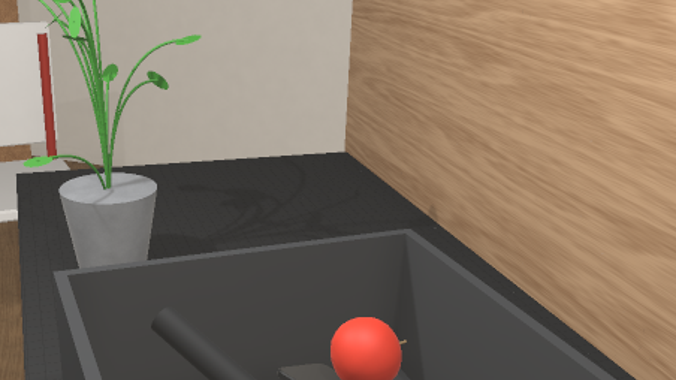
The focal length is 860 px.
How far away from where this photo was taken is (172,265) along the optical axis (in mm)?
869

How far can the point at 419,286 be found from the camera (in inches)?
37.62

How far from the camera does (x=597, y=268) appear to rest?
108.9 cm

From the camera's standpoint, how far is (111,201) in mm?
1159

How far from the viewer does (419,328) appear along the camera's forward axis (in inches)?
37.94

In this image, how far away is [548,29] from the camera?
1159mm

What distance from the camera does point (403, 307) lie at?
99.6 centimetres

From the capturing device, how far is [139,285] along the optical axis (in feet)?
2.823
